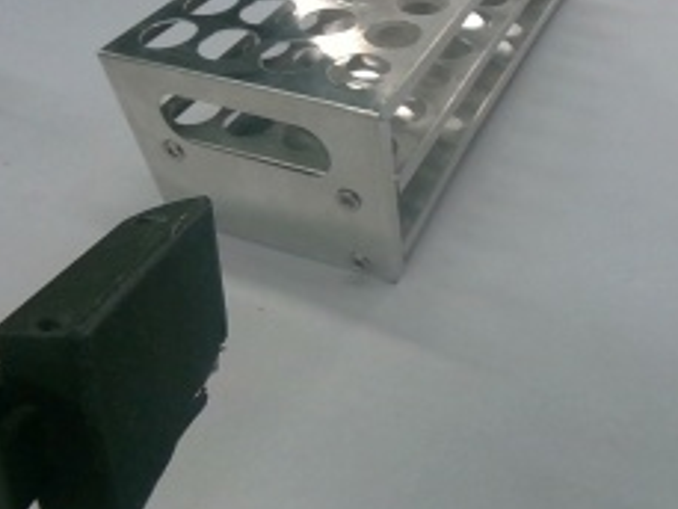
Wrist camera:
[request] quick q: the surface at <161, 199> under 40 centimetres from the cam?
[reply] yes
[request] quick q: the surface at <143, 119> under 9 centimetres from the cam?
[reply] no
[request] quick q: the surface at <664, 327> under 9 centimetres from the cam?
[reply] no
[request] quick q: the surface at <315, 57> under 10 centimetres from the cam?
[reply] no
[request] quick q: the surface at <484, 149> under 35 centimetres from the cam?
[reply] yes
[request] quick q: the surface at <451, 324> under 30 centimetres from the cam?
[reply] yes
